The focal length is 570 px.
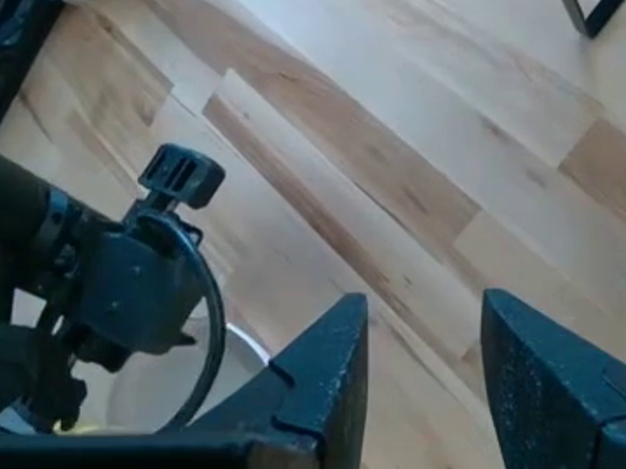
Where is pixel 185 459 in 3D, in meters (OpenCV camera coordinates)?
(-0.008, 0.014, 0.036)

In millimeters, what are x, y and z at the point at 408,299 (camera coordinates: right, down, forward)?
(63, 41, 362)

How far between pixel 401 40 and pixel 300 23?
0.284ft

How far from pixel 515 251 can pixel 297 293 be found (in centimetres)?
15.7

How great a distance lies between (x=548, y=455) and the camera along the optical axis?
0.235 feet

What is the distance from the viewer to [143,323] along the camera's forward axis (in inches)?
11.66

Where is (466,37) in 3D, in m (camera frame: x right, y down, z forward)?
(0.098, -0.125, 0.348)

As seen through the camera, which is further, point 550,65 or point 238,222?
point 238,222

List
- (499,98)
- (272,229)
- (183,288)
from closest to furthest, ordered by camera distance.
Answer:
1. (183,288)
2. (499,98)
3. (272,229)

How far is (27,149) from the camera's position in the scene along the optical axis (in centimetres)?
59.0

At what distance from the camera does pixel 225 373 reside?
43.8 centimetres

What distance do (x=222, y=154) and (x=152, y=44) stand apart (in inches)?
5.18

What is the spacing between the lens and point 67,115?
55.9cm

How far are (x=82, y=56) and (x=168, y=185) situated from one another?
0.875ft

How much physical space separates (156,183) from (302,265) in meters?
0.114

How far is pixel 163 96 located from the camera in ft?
1.612

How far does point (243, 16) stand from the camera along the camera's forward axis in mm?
448

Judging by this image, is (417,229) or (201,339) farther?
(201,339)

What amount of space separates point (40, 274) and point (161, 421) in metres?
0.216

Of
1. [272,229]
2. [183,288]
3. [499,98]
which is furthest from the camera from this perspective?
[272,229]

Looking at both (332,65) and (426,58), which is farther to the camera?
(332,65)

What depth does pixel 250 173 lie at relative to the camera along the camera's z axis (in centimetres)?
43.7

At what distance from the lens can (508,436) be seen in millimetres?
86
